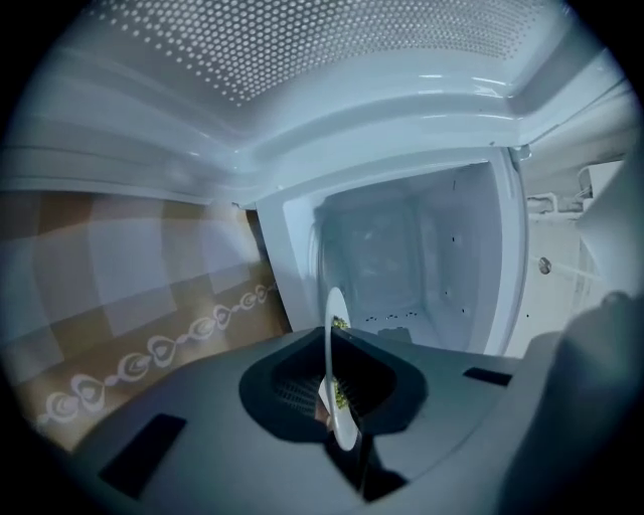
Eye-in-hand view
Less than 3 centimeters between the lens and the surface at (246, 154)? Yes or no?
no
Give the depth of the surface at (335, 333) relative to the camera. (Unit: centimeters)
~9.5 centimeters
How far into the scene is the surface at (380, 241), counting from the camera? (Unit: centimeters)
~34.2 centimeters
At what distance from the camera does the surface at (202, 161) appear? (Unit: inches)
~2.1 inches
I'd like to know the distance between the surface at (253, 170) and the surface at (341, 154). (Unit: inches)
~2.1 inches
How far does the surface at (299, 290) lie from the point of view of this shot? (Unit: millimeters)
~132 millimeters
